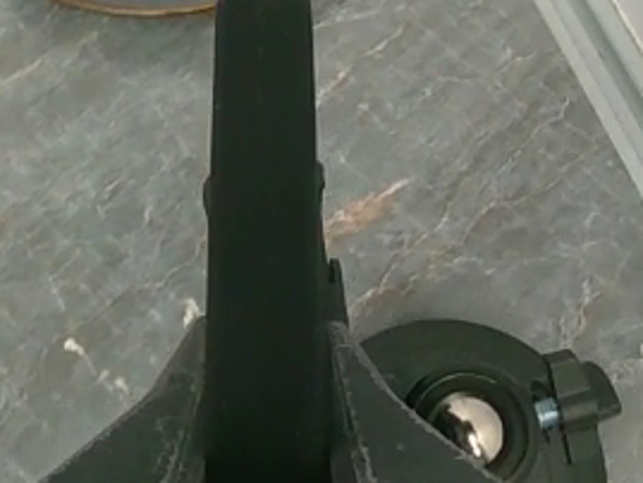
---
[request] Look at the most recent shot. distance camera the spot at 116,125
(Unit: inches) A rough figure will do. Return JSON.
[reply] {"value_in": 15}
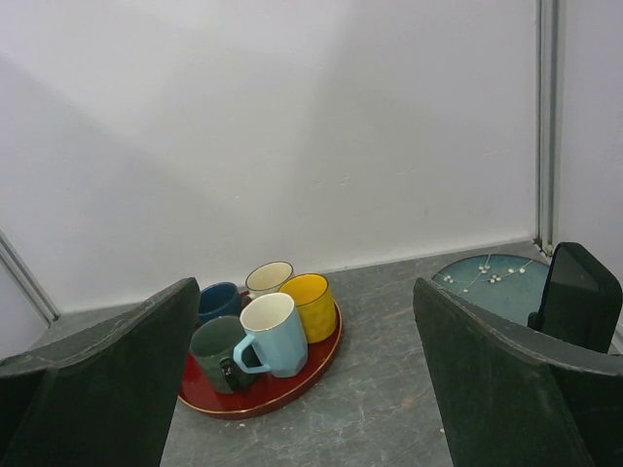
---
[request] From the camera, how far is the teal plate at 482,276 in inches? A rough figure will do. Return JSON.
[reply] {"value_in": 26}
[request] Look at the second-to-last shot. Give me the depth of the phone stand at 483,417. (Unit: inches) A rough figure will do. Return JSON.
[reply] {"value_in": 13}
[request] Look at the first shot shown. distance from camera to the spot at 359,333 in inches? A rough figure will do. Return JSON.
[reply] {"value_in": 14}
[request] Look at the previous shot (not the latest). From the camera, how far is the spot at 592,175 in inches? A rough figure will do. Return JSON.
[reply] {"value_in": 15}
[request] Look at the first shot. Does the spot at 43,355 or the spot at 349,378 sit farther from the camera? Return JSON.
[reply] {"value": "spot at 43,355"}
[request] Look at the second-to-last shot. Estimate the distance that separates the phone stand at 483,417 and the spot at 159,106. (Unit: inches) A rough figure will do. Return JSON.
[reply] {"value_in": 7}
